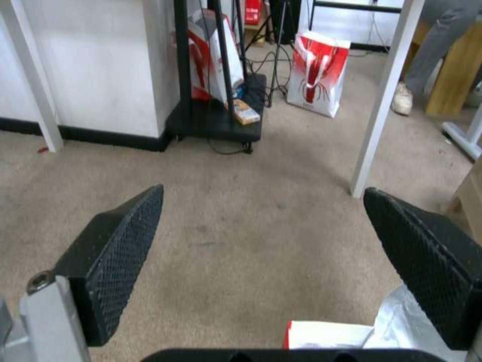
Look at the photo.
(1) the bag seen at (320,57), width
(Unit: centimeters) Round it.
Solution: 28 cm.
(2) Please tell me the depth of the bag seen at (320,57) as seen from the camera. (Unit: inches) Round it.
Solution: 51 in.
